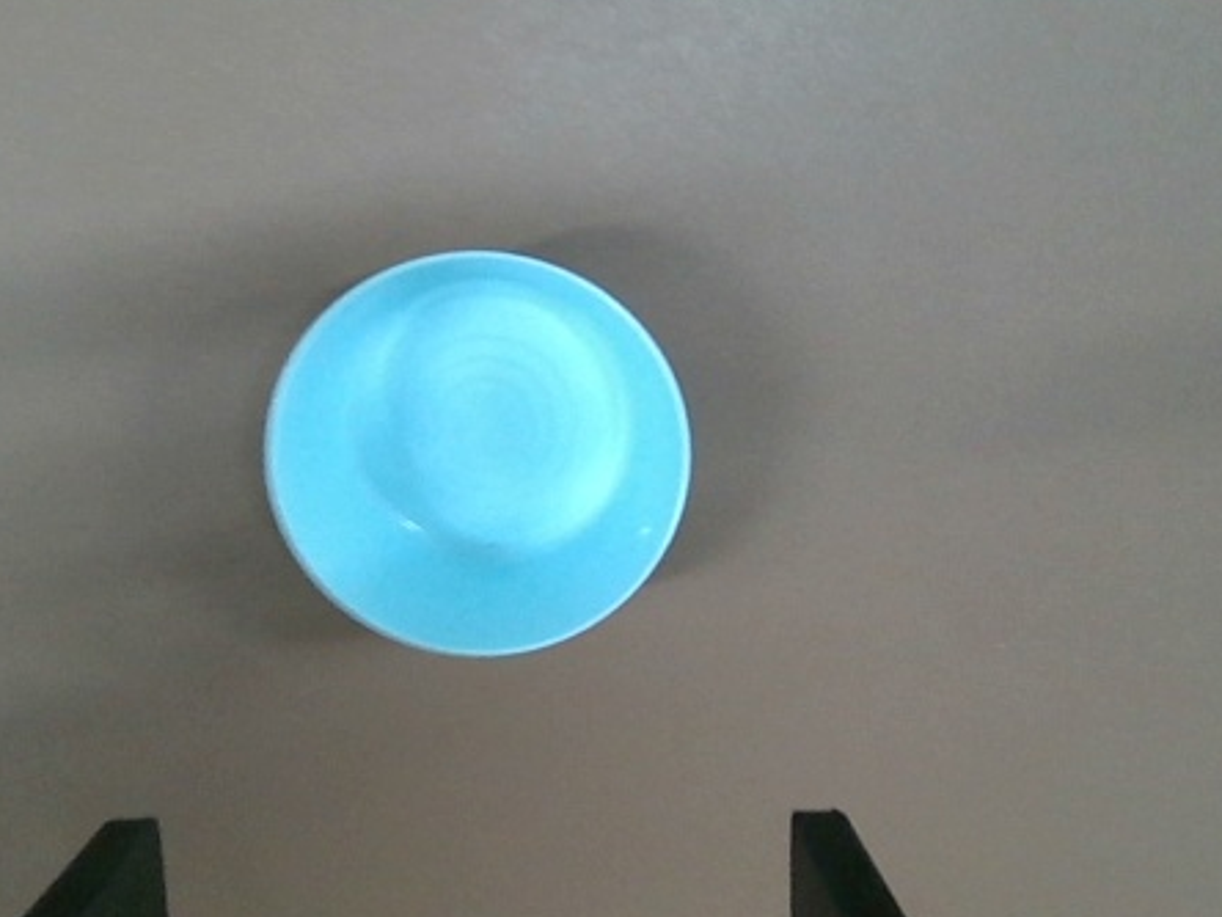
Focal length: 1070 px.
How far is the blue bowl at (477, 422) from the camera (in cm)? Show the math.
Physical size ≈ 12.4 cm
Opposite edges: (265, 452), (689, 452)
Apparent size = 689 − 265 = 424 px
Distance = focal length × physical size / apparent size = 1070 × 12.4 / 424 = 31.3 cm
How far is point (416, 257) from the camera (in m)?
0.334
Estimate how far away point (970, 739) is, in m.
0.380
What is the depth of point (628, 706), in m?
0.376
